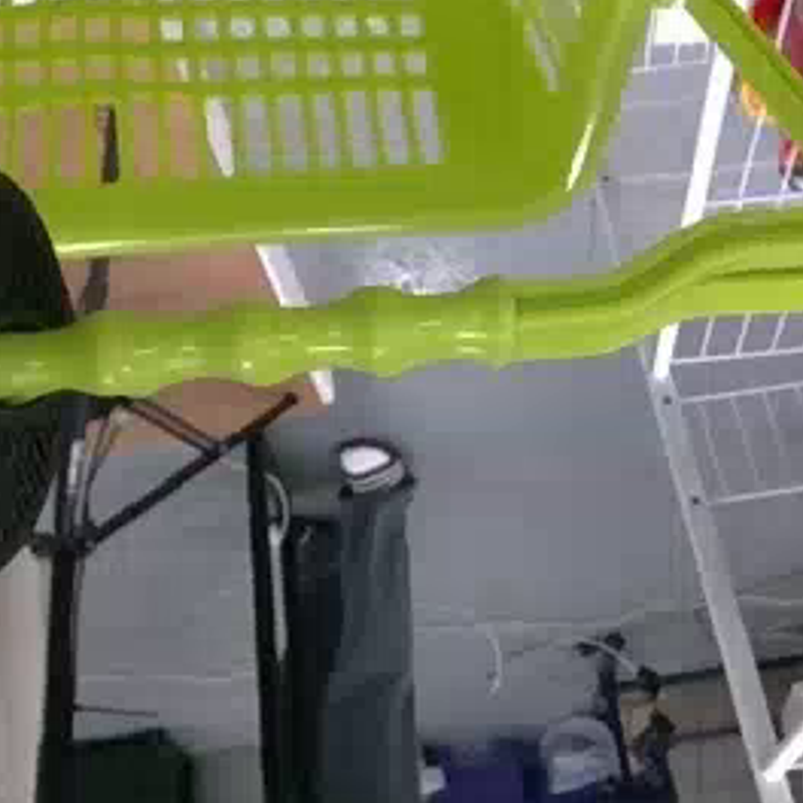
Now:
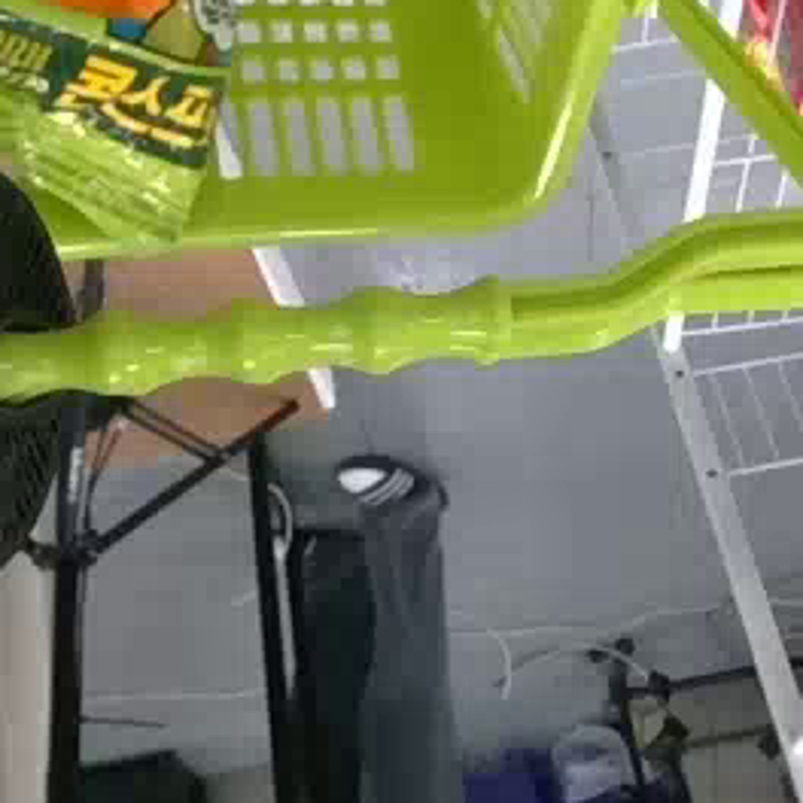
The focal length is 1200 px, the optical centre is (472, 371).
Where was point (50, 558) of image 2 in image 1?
[48, 547]
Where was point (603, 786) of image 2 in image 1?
[589, 777]
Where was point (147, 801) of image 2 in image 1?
[136, 780]
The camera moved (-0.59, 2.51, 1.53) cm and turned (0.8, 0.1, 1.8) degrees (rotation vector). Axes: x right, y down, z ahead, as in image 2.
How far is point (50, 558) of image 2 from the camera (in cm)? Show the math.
Same point in image 1: (48, 547)
Lens distortion: small
Corrected for the turn = (48, 547) rotated by (-0.8, -0.1, -1.8) degrees = (51, 578)
Parallax in y = 578 - 558 = 20 px
Pixels from centre = 578 - 371 = 207 px
Depth = (focal length × move down - pixels from centre × move ahead) / parallax = (1200 × 2.51 - 207 × 1.53) / 20 = (3012 - 316.71) / 20 = 2695.29 / 20 = 134.8 cm
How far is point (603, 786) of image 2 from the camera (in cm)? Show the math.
Same point in image 1: (589, 777)
Lens distortion: small
Corrected for the turn = (589, 777) rotated by (-0.8, -0.1, -1.8) degrees = (600, 792)
Parallax in y = 792 - 786 = 6 px, too small to triangulate
Depth by eye ≈ 389.6 cm
